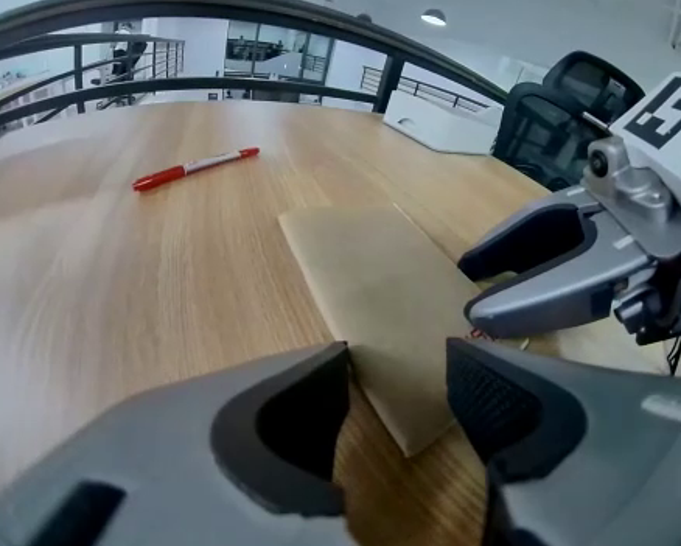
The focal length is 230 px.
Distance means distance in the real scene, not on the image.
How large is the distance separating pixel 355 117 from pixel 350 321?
550 mm

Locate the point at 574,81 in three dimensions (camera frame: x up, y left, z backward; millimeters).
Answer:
(532, -651, -312)

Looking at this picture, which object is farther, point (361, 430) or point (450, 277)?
point (450, 277)

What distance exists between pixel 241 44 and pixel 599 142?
763.4 centimetres

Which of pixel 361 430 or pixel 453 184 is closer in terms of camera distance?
pixel 361 430

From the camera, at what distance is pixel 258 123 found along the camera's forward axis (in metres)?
0.344

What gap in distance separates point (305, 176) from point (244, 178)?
6.3 centimetres

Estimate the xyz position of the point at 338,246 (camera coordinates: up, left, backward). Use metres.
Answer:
(0.016, 0.002, -0.146)

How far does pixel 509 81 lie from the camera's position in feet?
9.727

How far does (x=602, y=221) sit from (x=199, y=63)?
7.568 m

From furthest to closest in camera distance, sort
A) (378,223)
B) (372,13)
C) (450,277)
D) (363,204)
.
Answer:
(372,13), (363,204), (378,223), (450,277)

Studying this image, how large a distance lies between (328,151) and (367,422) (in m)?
0.311

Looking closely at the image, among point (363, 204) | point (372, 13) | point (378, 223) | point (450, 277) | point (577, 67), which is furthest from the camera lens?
point (372, 13)

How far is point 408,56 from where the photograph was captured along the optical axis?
0.569 m

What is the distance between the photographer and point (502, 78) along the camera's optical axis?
300.6 centimetres

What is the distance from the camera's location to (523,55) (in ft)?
7.655

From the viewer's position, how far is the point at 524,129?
490 millimetres

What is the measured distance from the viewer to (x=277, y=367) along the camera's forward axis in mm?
73

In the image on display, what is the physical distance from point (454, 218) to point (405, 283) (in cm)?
14.7

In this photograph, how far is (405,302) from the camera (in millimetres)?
128

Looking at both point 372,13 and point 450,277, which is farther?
point 372,13

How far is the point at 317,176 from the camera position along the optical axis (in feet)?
0.804

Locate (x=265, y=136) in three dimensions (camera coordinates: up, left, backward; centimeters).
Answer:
(19.2, 11.8, -30.6)
